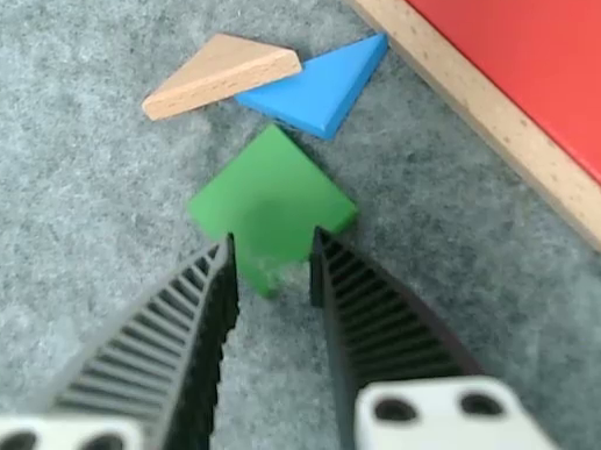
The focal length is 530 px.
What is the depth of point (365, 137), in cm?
13.8
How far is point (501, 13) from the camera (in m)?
0.132
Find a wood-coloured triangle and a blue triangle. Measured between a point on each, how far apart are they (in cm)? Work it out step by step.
Wood-coloured triangle: pixel (222, 73), depth: about 13.6 cm
Blue triangle: pixel (319, 90), depth: about 13.6 cm
Gap across the image: about 2.5 cm
Depth gap = 13.6 - 13.6 = 0.0 cm
Total distance = sqrt(gap across the image^2 + depth gap^2) = sqrt(2.5^2 + 0.0^2) = 2.5 cm
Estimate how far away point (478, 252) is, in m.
0.131
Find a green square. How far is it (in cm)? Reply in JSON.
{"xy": [272, 204], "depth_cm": 13.5}
